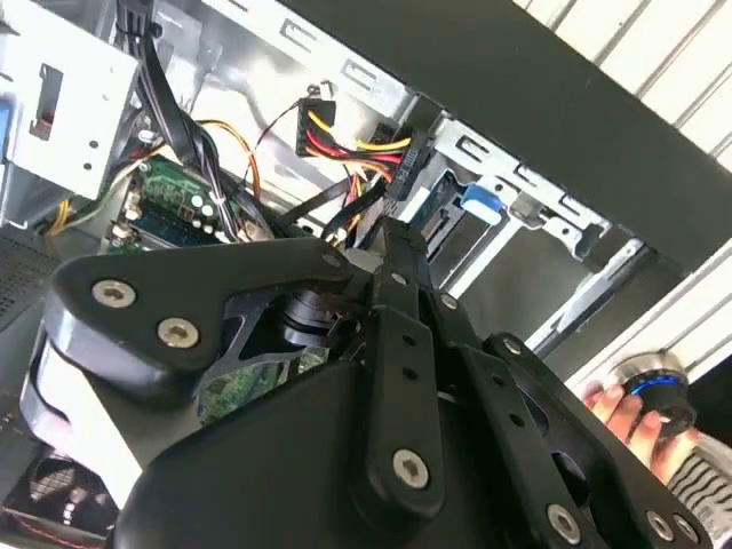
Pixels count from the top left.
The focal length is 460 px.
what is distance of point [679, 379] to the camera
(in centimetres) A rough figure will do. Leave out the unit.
42
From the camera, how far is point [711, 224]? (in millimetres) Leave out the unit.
168
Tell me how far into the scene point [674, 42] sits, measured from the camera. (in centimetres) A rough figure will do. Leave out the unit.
29
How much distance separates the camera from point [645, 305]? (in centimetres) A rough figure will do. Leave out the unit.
19
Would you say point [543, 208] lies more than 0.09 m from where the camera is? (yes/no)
Yes.
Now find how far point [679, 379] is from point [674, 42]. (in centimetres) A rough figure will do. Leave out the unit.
29
